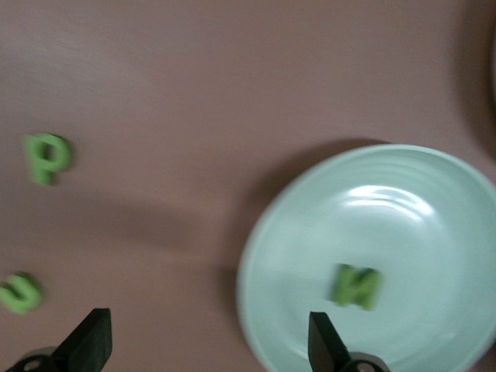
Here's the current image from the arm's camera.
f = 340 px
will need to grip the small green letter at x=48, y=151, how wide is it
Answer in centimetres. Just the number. 2.9
